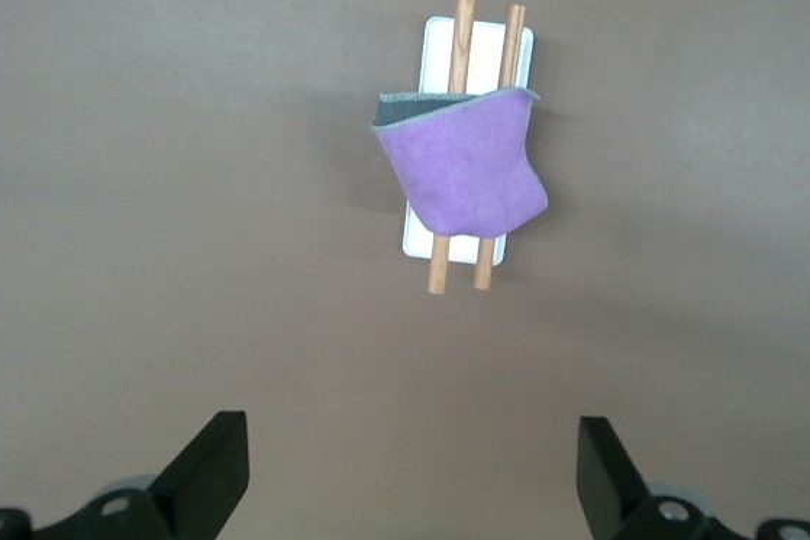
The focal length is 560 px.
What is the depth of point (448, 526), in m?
0.664
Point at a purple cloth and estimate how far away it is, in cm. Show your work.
Position in the image: (455, 146)
Opposite edges: (456, 95), (463, 234)
Size in pixels = sqrt((463 - 456)^2 + (234 - 95)^2) = 139 px
Actual size: about 11.0 cm
Distance = focal length * actual size / size in pixels = 560 * 11.0 / 139 = 44.3 cm
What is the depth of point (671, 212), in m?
0.590
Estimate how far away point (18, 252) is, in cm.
59.8
